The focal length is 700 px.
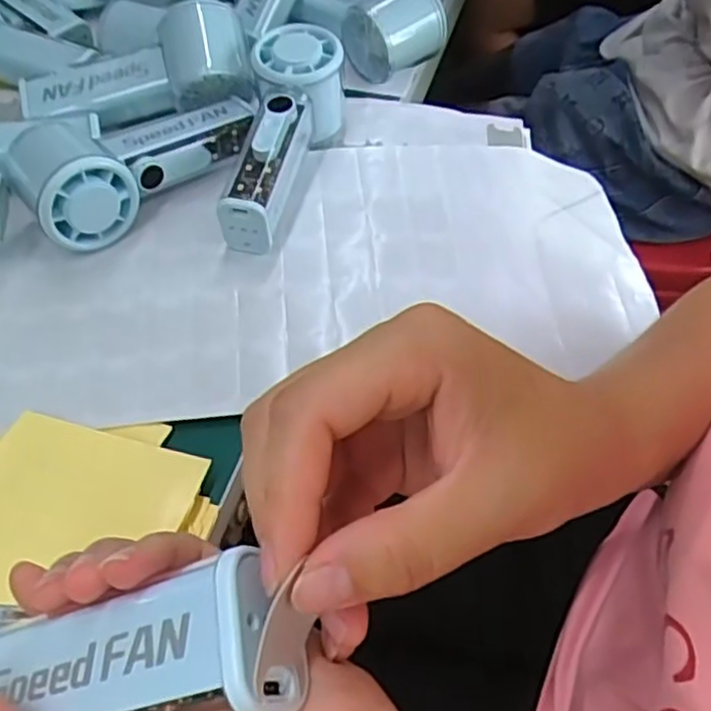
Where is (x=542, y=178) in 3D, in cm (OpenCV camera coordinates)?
(12.9, -12.2, 48.2)

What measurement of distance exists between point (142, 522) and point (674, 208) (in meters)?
0.645

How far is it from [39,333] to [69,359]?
0.026 m

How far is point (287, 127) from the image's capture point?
0.427 meters

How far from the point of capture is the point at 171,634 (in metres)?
0.172

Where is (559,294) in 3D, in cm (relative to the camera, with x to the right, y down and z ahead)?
(12.2, -3.6, 41.9)

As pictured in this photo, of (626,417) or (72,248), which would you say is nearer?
(626,417)

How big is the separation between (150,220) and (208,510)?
195 mm

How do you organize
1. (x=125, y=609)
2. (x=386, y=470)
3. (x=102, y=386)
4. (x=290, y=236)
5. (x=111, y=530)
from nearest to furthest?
1. (x=125, y=609)
2. (x=386, y=470)
3. (x=111, y=530)
4. (x=102, y=386)
5. (x=290, y=236)

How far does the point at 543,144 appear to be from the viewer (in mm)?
767

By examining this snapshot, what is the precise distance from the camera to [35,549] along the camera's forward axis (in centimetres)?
32.8

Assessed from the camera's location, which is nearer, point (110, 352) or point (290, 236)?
point (110, 352)

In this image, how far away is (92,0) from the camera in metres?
0.595

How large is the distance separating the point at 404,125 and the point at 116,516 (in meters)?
0.317

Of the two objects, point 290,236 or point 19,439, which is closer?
point 19,439

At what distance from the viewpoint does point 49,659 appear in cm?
18.9

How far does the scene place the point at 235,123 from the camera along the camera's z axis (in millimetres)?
454

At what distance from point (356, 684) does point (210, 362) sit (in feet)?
0.738

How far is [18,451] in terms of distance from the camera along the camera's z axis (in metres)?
0.350

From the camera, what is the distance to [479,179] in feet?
1.528

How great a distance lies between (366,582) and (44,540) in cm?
22.4

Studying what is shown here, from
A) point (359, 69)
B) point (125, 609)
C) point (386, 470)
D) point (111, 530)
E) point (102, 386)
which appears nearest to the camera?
point (125, 609)

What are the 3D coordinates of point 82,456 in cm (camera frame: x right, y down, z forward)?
(-13.5, 5.0, 34.7)
